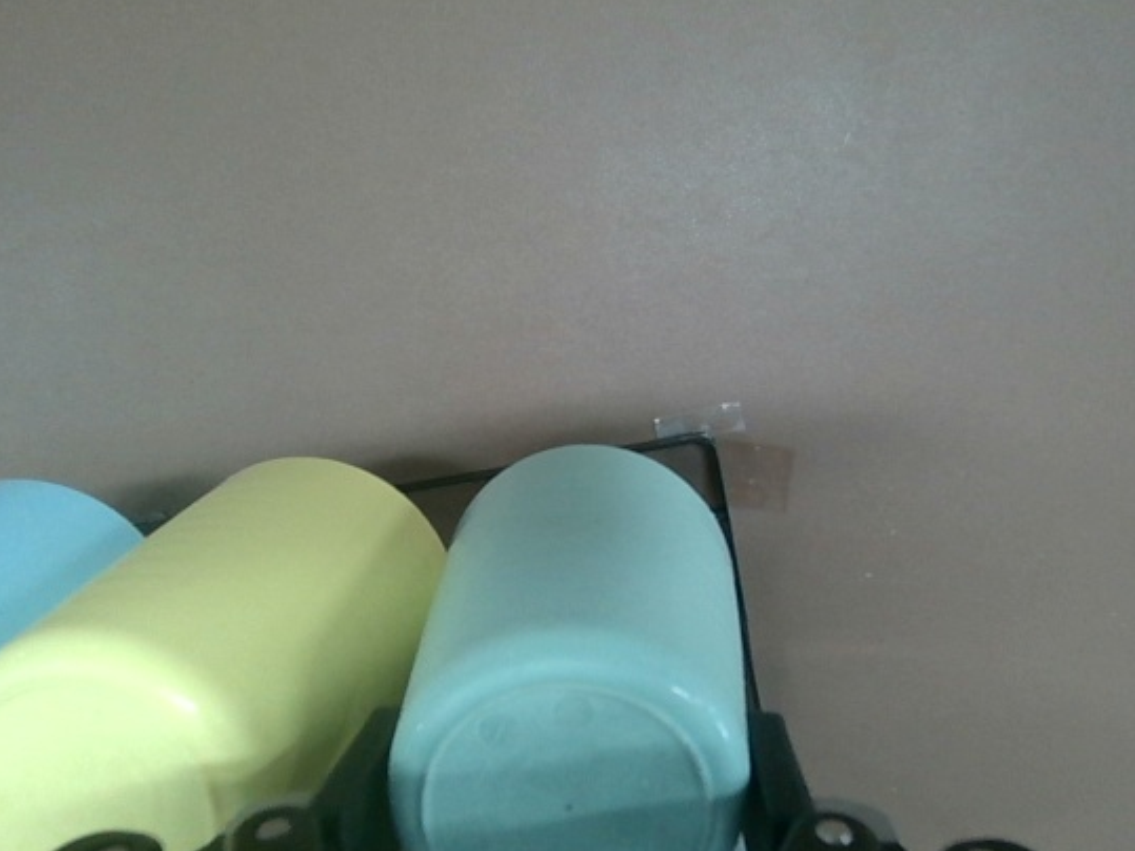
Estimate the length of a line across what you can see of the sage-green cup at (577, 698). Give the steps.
Physical size ≈ 5.3 cm
Endpoints: (414, 669), (747, 728)
Size in pixels = √((747 − 414)² + (728 − 669)²) = 338 px
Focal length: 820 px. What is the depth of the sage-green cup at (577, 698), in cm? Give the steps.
Depth = focal length × physical size / size in pixels = 820 × 5.3 / 338 = 12.9 cm
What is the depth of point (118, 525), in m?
0.19
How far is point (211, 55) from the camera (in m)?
0.27
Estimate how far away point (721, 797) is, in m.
0.12
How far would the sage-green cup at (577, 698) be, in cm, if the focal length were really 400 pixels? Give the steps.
Depth = focal length × physical size / size in pixels = 400 × 5.3 / 338 = 6.3 cm
